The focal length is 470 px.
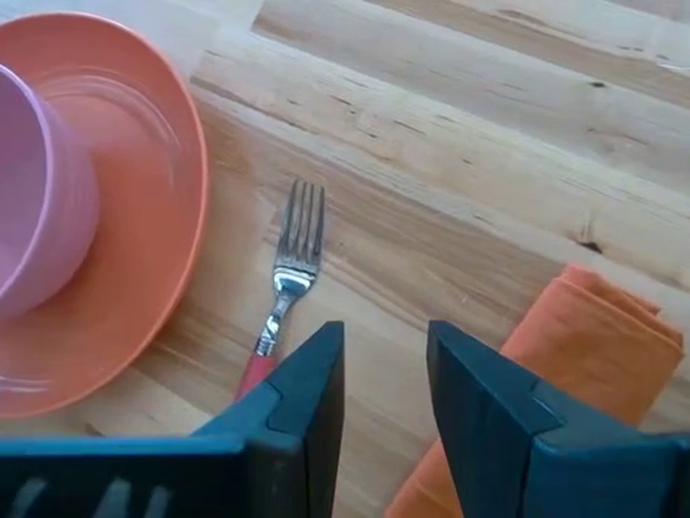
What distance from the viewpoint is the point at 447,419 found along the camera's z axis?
0.091 meters

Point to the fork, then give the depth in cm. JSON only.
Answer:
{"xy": [288, 288], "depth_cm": 27.7}

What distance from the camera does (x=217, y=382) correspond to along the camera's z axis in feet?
0.918

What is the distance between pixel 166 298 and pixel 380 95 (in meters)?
0.177

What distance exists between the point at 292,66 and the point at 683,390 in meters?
0.287

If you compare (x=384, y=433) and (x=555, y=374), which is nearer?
(x=555, y=374)

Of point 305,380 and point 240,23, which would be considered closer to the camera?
point 305,380

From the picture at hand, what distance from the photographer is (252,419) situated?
0.062 meters

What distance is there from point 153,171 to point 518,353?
0.795 ft

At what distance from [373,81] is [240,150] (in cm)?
9.4

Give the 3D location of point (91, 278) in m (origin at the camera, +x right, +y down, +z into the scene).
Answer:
(-0.162, 0.012, 0.295)

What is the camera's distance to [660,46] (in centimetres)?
26.0

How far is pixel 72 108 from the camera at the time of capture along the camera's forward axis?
0.320 metres

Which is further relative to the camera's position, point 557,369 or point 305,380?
point 557,369

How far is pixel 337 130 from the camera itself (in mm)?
289

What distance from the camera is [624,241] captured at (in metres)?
0.249

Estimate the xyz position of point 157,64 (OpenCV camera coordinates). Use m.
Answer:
(-0.115, -0.120, 0.285)

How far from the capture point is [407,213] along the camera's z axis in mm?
273
